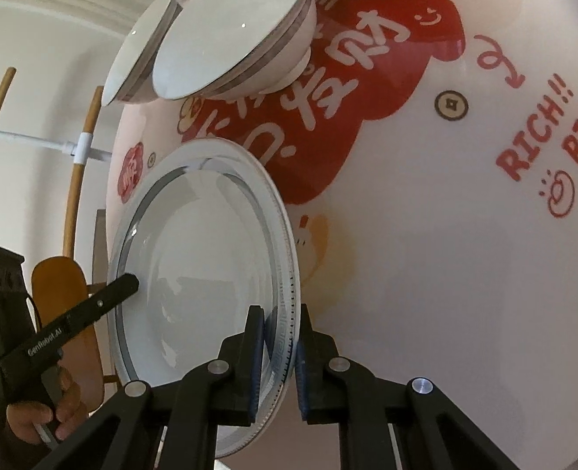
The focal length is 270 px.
Q: From the camera's point of view, is point <102, 142> more than 30 inches away?
A: yes
Q: What is the depth value of point <166, 358> (inches)? Digits only.
A: 6.8
Q: Looking from the camera, how much further away is point <162, 375> than point <478, 187> (inches)? Digits only.
A: 3.2
Q: Camera distance of point <365, 274> (inches)? Digits only.
A: 4.5
Q: Along the viewing direction, how far away is point <327, 388> (inches)? Digits only.
A: 2.7
